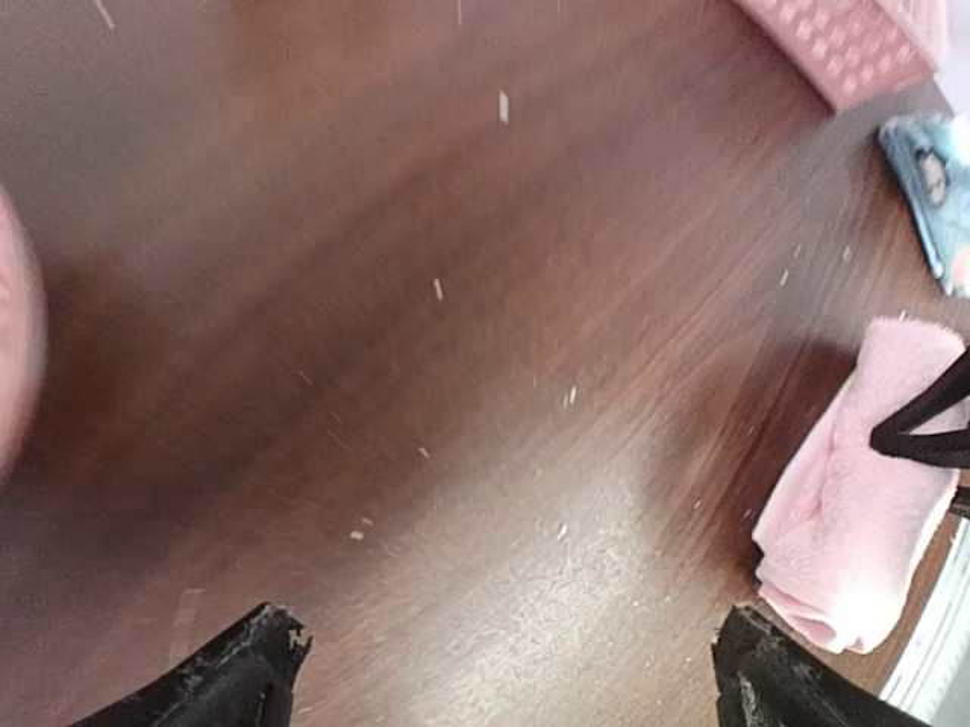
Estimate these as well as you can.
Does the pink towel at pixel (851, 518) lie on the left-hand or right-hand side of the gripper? right
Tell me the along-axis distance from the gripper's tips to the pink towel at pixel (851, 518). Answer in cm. approx. 7.1 cm
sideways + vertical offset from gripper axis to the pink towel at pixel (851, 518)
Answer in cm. 14.4 cm right, 3.7 cm down
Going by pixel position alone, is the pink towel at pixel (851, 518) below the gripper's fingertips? no
